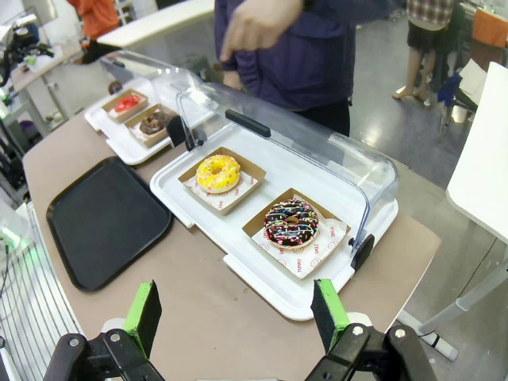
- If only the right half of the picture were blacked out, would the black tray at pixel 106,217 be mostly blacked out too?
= no
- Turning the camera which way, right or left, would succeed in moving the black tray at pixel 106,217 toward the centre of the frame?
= left
